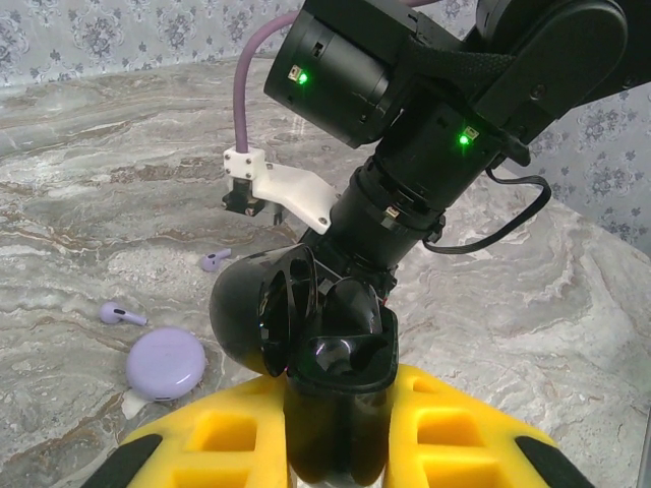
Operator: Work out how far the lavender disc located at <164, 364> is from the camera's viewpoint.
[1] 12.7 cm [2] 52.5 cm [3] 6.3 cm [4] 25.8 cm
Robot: [4] 25.8 cm
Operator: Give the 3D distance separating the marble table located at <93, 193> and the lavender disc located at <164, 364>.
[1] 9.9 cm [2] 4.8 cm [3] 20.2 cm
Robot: [3] 20.2 cm
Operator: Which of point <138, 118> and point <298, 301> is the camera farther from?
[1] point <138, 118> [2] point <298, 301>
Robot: [1] point <138, 118>
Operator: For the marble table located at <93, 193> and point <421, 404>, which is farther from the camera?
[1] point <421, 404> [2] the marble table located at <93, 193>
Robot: [2] the marble table located at <93, 193>
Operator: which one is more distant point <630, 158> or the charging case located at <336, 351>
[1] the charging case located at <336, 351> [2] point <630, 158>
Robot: [2] point <630, 158>
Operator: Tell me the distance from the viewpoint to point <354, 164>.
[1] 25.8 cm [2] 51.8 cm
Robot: [2] 51.8 cm
